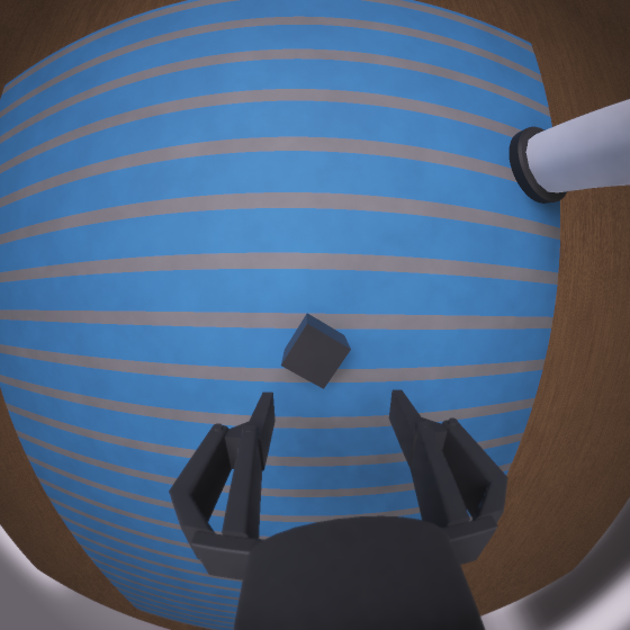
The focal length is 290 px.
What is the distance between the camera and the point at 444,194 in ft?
0.812

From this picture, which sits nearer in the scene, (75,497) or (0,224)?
(0,224)

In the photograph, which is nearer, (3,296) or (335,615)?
(335,615)

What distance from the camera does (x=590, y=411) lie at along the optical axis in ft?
4.087

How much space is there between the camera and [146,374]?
0.908 feet

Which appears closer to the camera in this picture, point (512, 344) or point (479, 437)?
point (512, 344)

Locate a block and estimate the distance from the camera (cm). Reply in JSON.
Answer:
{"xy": [315, 351], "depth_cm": 23.3}

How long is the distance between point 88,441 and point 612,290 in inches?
87.97

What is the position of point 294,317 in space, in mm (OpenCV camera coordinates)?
(-19, 3, 269)

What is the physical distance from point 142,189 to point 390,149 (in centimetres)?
24.4

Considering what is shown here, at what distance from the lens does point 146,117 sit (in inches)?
8.64

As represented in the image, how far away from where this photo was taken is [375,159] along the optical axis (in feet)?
0.786

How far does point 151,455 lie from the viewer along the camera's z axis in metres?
0.300

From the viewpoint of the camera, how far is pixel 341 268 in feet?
0.854

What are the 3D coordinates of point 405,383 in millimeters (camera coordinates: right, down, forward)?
(93, 70, 286)

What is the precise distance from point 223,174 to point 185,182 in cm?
3.9

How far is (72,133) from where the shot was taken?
0.701 feet

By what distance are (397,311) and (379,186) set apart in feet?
0.388
